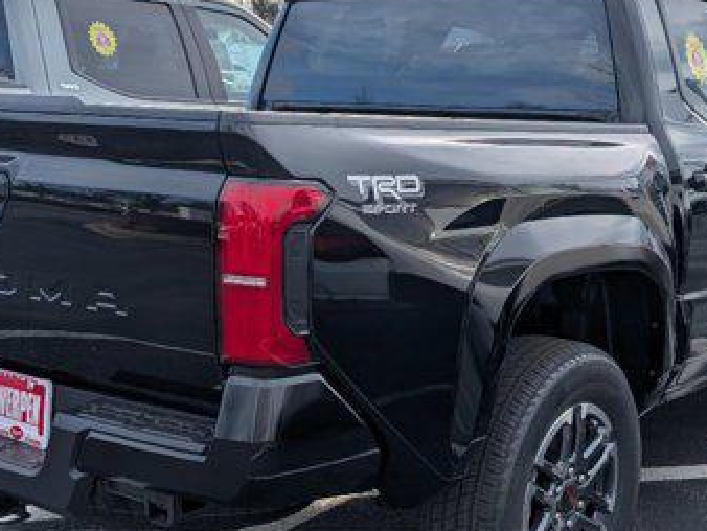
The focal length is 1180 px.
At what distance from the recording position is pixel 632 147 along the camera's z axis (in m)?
3.45

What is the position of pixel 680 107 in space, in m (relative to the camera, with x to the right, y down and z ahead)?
(1.07, -0.51, 3.85)

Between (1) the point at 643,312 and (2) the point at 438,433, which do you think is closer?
(2) the point at 438,433

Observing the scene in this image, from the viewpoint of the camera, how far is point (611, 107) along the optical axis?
12.2 feet

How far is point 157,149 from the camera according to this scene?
253 cm

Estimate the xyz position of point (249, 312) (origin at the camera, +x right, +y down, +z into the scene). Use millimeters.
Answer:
(-213, 97, 2435)

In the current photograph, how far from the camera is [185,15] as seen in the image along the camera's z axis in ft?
21.2

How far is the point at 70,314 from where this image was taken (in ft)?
8.95

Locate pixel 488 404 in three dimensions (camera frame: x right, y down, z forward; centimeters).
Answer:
(33, 34, 285)

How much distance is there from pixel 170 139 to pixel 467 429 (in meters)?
0.96

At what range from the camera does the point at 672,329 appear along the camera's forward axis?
361cm

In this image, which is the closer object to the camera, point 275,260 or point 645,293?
point 275,260

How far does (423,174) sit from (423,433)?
1.93ft

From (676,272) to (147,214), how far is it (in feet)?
6.09

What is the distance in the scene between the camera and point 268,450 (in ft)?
8.03

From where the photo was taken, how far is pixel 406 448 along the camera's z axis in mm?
2668

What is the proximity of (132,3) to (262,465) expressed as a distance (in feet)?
14.0

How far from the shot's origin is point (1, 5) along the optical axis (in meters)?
5.66

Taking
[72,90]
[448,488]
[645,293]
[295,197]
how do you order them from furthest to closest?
[72,90], [645,293], [448,488], [295,197]

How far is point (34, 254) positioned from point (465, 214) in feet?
3.30

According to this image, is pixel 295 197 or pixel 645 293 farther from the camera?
pixel 645 293

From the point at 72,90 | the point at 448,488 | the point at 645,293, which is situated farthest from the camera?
the point at 72,90

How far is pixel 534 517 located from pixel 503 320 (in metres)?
0.63
